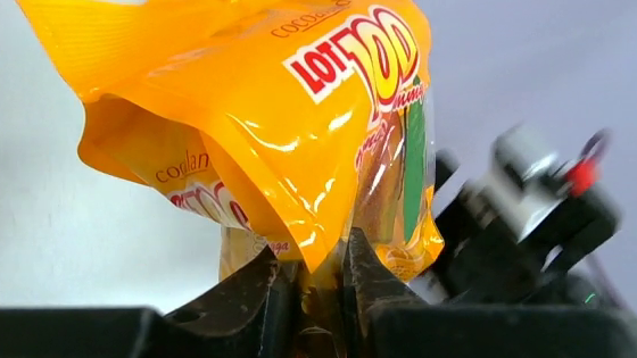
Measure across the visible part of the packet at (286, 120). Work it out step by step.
Physical size: about 11.7 cm
Edge pixels: (78, 148), (429, 102)
Apparent size = sqrt((429 - 78)^2 + (148 - 102)^2) = 354 px
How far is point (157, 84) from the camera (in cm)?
9.6
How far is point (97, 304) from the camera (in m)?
0.367
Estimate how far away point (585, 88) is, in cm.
65.0
